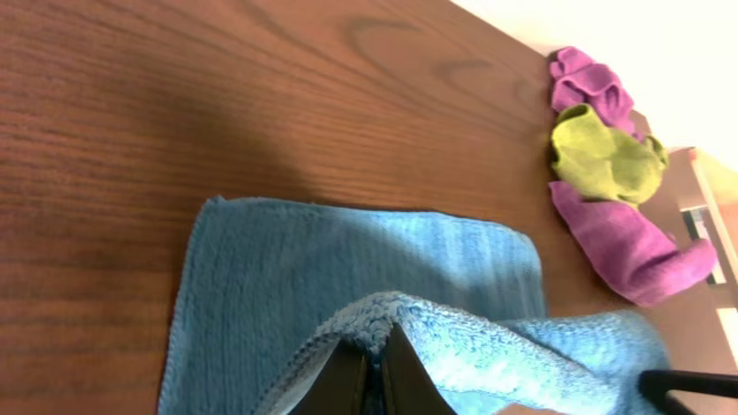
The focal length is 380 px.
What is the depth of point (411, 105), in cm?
31.1
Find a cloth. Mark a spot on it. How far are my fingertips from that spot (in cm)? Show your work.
Where the fingertips would meet: pixel (368, 340), depth: about 9.5 cm
Cloth: pixel (641, 265), depth: about 42.5 cm
Forward = object depth - fingertip depth = 42.5 - 9.5 = 33.0 cm
Right of the fingertips: about 31.0 cm
Down from the fingertips: about 3.2 cm
Distance = sqrt(forward^2 + right^2 + down^2) = sqrt(33.0^2 + 31.0^2 + 3.2^2) = 45.4 cm
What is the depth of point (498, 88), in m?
0.419
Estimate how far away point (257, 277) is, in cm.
19.1
